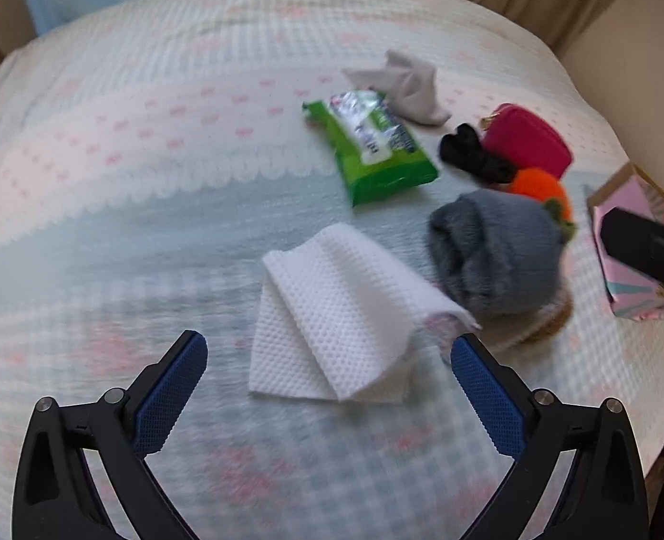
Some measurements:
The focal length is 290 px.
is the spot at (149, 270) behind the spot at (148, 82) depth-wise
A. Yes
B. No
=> B
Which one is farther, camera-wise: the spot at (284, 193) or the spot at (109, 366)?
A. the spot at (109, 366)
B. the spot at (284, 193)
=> B
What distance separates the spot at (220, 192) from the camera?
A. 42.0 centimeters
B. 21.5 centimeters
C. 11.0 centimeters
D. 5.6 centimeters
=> B
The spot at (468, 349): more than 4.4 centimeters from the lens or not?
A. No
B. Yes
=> B
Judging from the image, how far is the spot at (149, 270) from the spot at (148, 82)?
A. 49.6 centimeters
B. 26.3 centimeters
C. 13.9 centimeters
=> B
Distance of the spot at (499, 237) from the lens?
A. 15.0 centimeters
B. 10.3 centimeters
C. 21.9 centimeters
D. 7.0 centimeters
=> A
